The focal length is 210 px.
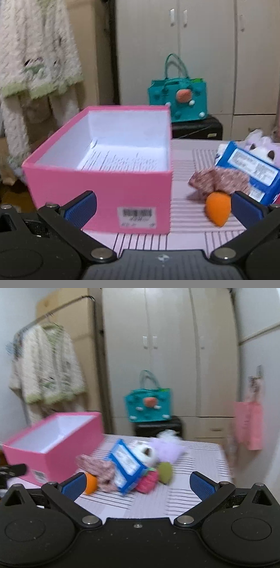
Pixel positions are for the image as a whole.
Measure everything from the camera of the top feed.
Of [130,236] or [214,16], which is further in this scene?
[214,16]

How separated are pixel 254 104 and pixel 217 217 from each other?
1.176 meters

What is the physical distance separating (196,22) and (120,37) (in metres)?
0.441

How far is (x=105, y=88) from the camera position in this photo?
55.07 inches

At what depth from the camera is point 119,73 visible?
116.6cm

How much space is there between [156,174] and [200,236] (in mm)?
123

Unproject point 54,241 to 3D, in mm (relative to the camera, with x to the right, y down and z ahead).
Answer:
(-32, 36, 66)

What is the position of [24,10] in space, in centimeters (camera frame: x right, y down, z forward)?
(-55.8, -59.9, 72.8)

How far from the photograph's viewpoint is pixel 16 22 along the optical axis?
2.345 feet

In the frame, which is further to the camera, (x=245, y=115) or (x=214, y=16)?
(x=245, y=115)

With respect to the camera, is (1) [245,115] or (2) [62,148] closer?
(2) [62,148]

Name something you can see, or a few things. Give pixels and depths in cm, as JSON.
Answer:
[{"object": "floral cloth", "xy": [218, 181], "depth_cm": 28.2}, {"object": "open pink box", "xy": [103, 178], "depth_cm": 24.0}, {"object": "orange ball", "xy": [217, 207], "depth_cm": 27.8}, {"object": "blue wipes pack", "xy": [252, 167], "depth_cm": 32.0}, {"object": "striped table", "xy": [187, 153], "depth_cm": 50.1}, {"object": "wardrobe", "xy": [201, 40], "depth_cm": 107.4}]

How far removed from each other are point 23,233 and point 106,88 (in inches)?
55.47

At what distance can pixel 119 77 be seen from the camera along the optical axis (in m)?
1.176

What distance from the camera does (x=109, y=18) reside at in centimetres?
129.4

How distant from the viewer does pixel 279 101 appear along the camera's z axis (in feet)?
3.850

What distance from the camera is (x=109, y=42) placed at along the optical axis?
4.449 ft

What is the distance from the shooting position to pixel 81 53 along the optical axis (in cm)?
122.1
